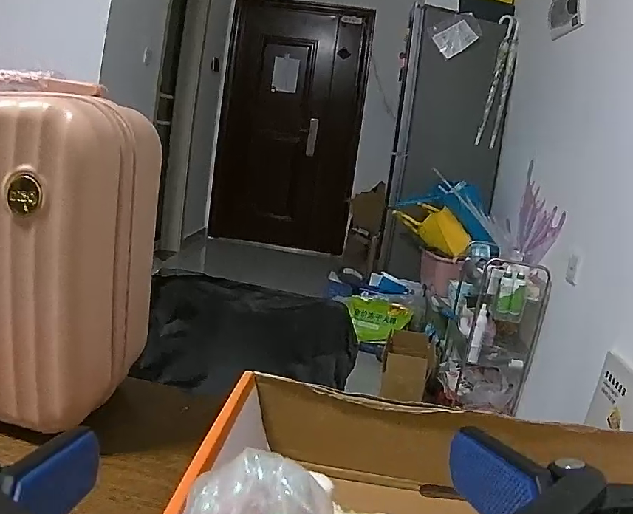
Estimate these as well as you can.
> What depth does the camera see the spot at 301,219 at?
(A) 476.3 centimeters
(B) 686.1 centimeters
A
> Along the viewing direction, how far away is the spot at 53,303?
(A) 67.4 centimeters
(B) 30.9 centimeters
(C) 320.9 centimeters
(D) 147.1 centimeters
B
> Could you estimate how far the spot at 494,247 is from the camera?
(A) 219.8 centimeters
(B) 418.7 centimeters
A
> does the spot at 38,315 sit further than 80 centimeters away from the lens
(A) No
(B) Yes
A
